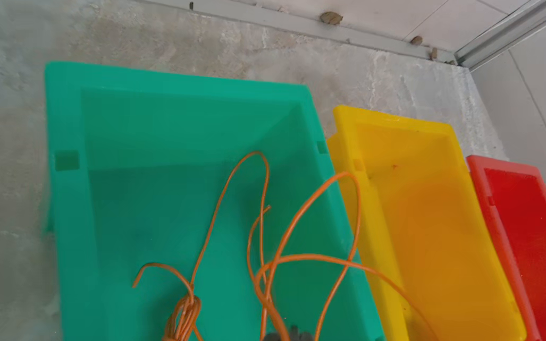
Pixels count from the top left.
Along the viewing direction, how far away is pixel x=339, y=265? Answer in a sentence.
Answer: Looking through the camera, pixel x=339, y=265 is about 17.1 centimeters away.
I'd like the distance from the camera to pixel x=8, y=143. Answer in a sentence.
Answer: Pixel x=8, y=143 has a depth from the camera of 17.8 centimeters.
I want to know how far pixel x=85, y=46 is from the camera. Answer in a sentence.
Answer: The z-distance from the camera to pixel x=85, y=46 is 21.3 centimeters.
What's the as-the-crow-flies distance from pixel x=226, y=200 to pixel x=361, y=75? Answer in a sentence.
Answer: Taking depth into account, pixel x=226, y=200 and pixel x=361, y=75 are 20.5 centimeters apart.
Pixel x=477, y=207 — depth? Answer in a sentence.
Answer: The camera sees pixel x=477, y=207 at a depth of 23.5 centimeters.
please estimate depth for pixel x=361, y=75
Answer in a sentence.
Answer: Pixel x=361, y=75 sits 35.1 centimeters from the camera.
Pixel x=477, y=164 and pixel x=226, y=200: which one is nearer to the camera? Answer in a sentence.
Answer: Of pixel x=477, y=164 and pixel x=226, y=200, the camera is closer to pixel x=226, y=200.
